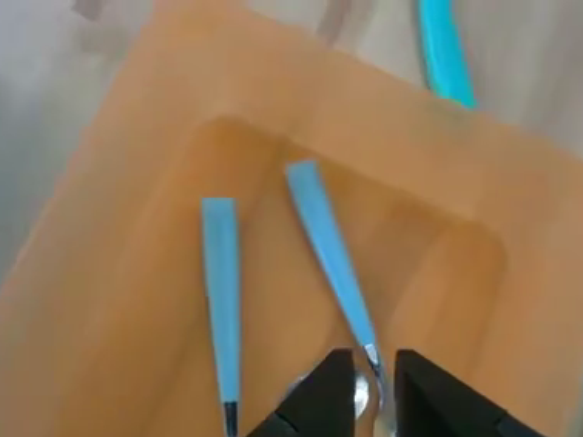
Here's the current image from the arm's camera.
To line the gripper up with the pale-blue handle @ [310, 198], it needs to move 1.9 cm to the left.
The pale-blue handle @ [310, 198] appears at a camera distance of 23.0 cm.
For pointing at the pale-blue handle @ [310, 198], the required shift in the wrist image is up.
